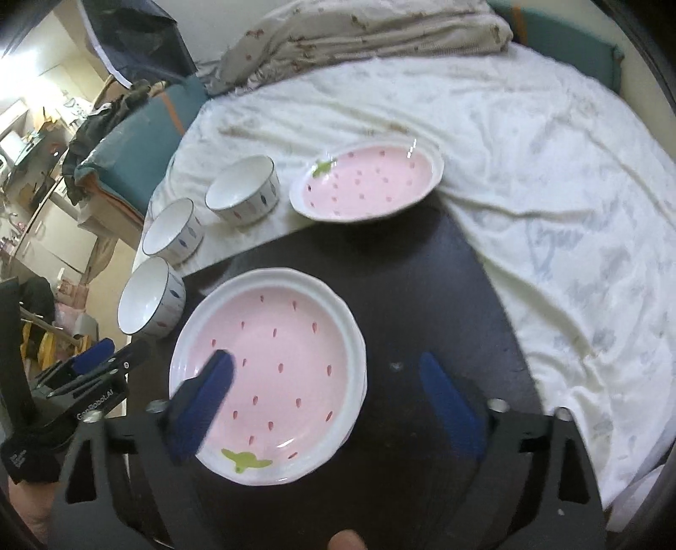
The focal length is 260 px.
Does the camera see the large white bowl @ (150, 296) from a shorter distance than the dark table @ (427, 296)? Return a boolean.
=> false
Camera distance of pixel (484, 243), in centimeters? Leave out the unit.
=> 22.5
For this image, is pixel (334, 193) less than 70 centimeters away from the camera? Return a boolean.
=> true
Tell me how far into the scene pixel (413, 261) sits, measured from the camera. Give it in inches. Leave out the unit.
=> 9.7
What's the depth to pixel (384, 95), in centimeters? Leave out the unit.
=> 40.4
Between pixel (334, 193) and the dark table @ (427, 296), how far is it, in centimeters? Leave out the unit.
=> 18.5
